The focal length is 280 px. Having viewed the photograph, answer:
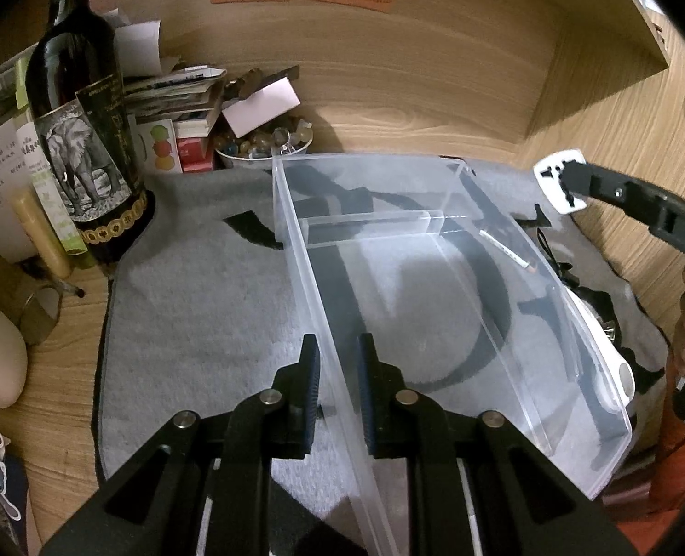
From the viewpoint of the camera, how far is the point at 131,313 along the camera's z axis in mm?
163

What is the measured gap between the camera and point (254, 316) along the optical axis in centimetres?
18.4

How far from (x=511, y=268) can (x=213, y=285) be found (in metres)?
0.221

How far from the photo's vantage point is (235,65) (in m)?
0.237

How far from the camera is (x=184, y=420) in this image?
6.2 centimetres

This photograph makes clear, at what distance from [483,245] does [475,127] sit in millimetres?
299

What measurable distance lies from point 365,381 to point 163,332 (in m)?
0.151

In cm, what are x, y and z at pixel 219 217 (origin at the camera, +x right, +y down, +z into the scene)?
(-10.9, -5.3, 23.0)

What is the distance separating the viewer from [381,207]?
229 mm

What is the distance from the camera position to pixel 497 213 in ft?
0.622

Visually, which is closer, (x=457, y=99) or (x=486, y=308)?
(x=486, y=308)

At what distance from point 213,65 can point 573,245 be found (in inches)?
20.84

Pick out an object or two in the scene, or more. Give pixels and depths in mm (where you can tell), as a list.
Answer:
- bin wall [582,342]
- clear plastic bin [453,269]
- grey mat [191,296]: 183 mm

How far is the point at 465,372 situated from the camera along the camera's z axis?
0.178m

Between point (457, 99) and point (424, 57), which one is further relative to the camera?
point (457, 99)

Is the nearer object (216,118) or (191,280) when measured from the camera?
(191,280)

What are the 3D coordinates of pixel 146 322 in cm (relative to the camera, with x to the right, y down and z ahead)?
(-13.9, 3.3, 16.3)

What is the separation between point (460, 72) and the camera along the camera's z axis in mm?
300
